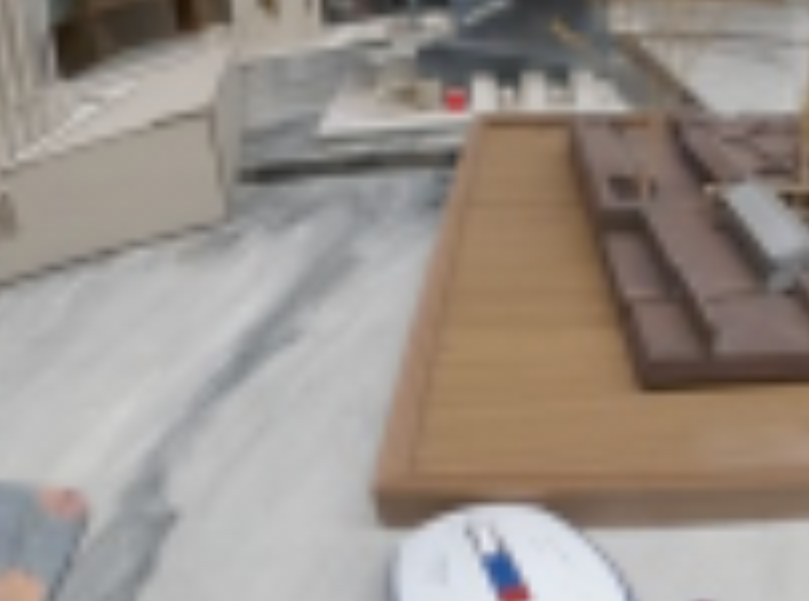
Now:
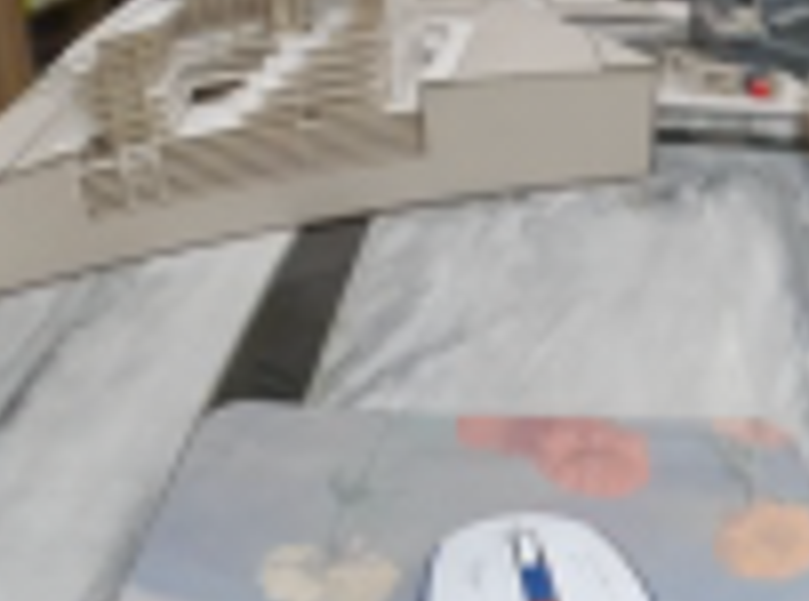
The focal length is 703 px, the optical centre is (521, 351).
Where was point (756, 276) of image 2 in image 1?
[226, 327]
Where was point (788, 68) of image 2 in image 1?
[492, 71]
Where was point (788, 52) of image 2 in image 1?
[489, 53]
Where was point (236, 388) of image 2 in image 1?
out of view
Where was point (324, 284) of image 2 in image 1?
out of view
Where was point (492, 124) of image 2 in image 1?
[65, 195]
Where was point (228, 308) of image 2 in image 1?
out of view
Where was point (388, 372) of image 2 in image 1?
out of view
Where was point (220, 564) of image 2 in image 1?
out of view
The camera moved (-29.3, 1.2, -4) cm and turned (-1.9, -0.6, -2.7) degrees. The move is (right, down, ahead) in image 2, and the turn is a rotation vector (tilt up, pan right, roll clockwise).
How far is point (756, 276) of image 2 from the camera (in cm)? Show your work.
Match in image 1: (226, 327)
Lens distortion: too large to triangulate
Estimated depth ≈ 39.6 cm
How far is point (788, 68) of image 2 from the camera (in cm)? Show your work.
Match in image 1: (492, 71)
Lens distortion: too large to triangulate
Estimated depth ≈ 66.8 cm
